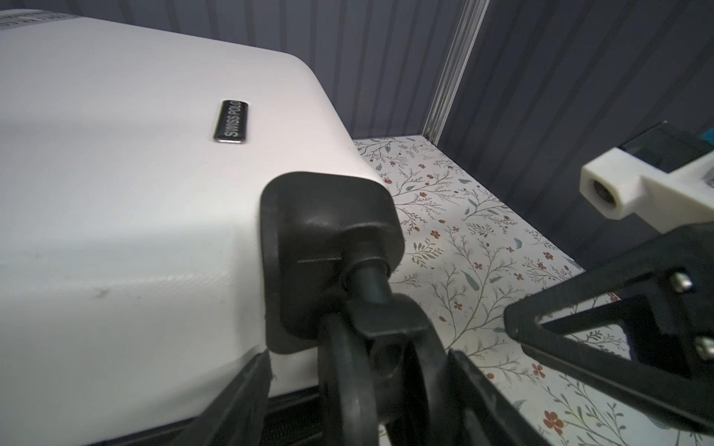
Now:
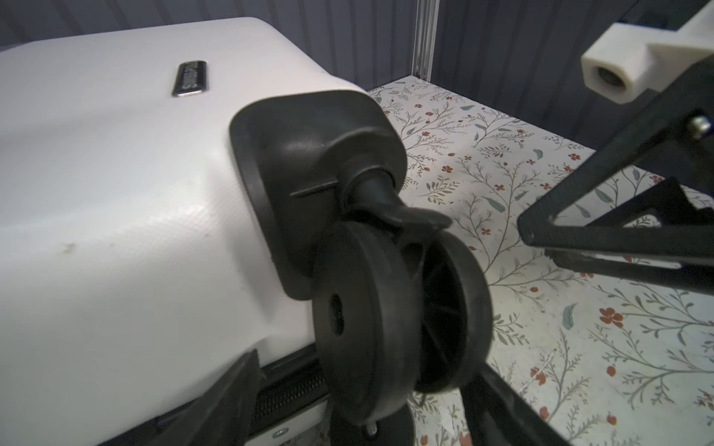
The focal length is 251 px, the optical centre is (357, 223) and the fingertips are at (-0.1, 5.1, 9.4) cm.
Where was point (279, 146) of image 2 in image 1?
[299, 221]
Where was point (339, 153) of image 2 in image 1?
[348, 237]
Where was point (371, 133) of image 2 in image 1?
[379, 228]
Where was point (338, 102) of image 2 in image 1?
[358, 190]
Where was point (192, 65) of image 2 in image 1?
[235, 106]
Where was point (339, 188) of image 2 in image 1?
[341, 263]
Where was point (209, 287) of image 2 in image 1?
[207, 340]
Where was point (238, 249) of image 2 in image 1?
[242, 312]
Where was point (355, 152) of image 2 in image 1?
[362, 239]
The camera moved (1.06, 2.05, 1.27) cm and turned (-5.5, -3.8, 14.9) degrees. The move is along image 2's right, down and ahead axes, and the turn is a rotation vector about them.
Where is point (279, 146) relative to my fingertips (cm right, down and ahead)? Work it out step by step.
Match in image 1: (299, 221)
Lens distortion: small
With the camera's turn undone = (299, 221) rotated by (5.5, 3.8, -14.9) degrees = (314, 210)
Disparity in y = 210 - 146 = 64 px
Pixels from centre = 210 - 223 = -13 px
Depth = (focal length · move down - pixels from centre · move ahead) / disparity = (251 · 2.05 - (-13) · 1.27) / 64 = (514.55 - (-16.51)) / 64 = 531.06 / 64 = 8.3 cm
Right of the camera ≈ -2.6 cm
Down from the camera ≈ -2.4 cm
Offset = (right, down, depth) - fingertips = (-2.6, -2.4, 8.3) - (-0.1, 5.1, 9.4) = (-2.5, -7.5, -1.1) cm
Would closing now pinch that exact spot? no
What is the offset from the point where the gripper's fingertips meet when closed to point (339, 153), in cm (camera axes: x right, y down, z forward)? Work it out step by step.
Match in image 1: (348, 237)
Lens distortion: small, but non-square pixels can throw off triangulation
Depth by eye ≈ 9.7 cm
Right of the camera ≈ -0.7 cm
Down from the camera ≈ -2.5 cm
Offset = (right, down, depth) - fingertips = (-0.7, -2.5, 9.7) - (-0.1, 5.1, 9.4) = (-0.6, -7.6, 0.3) cm
Would closing now pinch that exact spot? no
